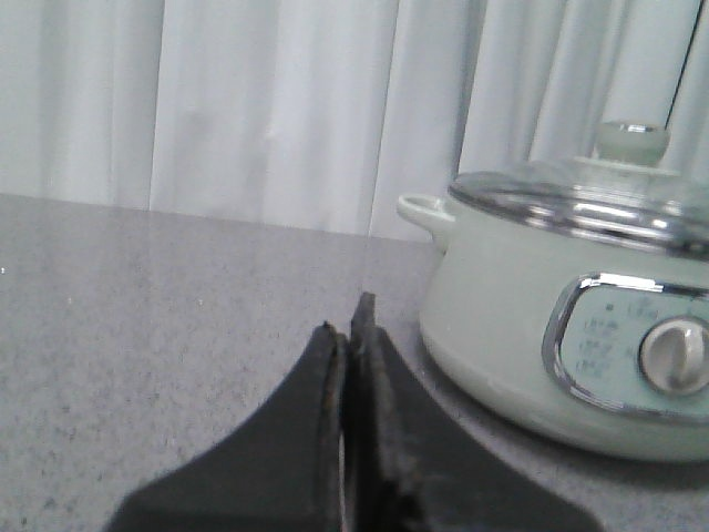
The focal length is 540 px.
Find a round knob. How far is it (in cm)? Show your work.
Location: (676, 346)
Edge pixels: (674, 318), (674, 394)
Size in pixels = 394 - 318 = 76 px
Physical size ~ 4.0 cm
Depth = focal length * physical size / size in pixels = 540 * 4.0 / 76 = 28.4 cm
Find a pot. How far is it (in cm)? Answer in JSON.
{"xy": [565, 309], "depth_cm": 30.3}
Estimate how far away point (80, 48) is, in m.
0.714
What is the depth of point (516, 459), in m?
0.320
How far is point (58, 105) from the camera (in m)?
0.736
